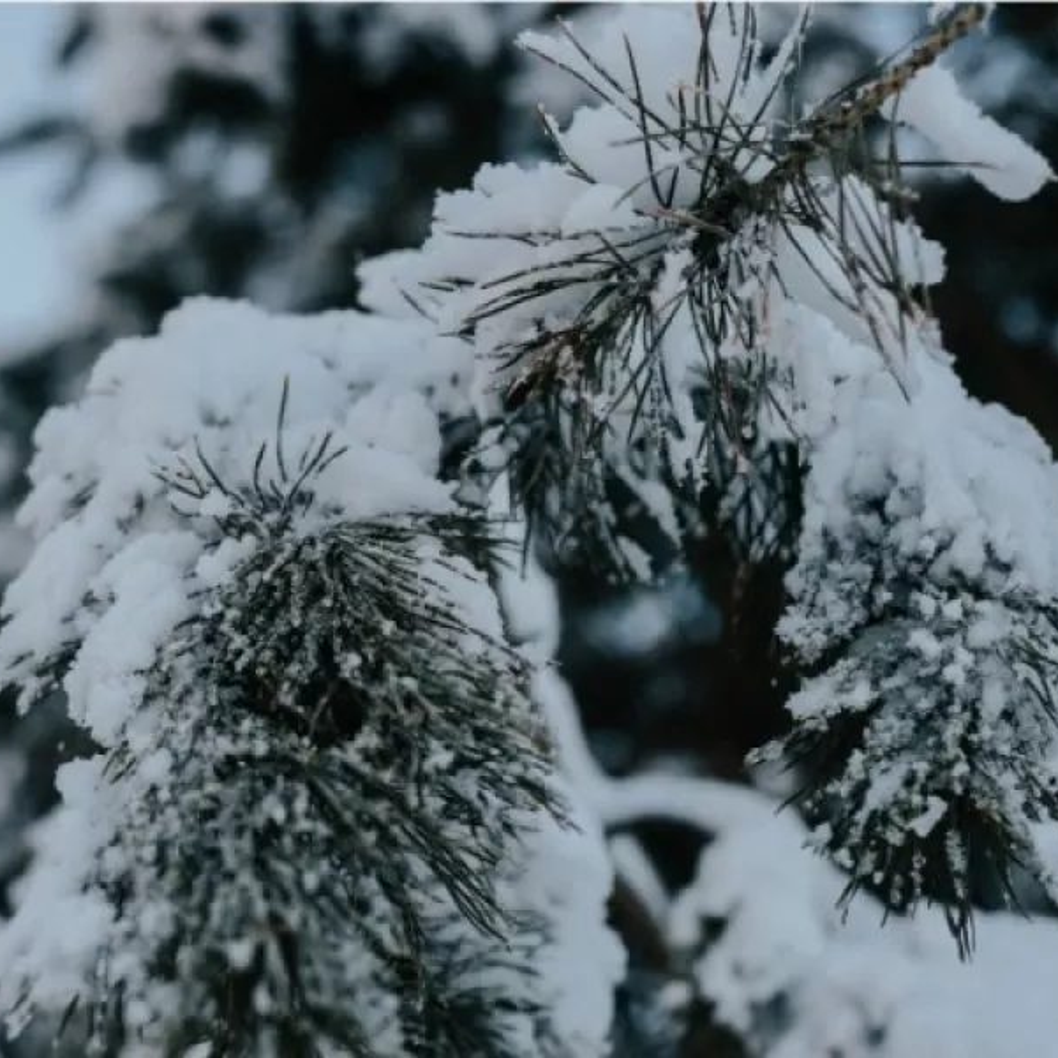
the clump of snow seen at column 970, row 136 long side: 2 inches
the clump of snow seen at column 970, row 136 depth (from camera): 20 inches
